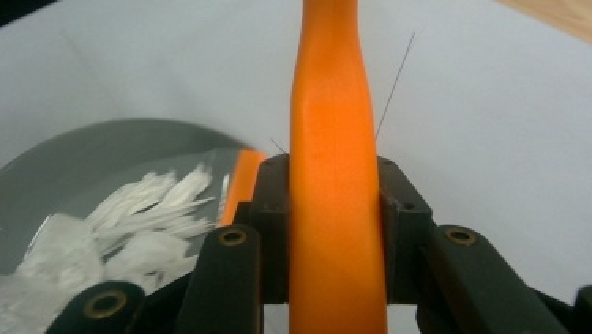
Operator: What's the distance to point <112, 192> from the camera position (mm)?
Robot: 232mm
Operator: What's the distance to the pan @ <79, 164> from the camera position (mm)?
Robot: 246mm
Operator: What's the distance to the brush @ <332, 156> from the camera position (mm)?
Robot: 89mm
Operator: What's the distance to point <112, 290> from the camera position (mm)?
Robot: 61mm
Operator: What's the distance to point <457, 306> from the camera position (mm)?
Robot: 58mm
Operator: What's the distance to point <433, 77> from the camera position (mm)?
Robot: 255mm
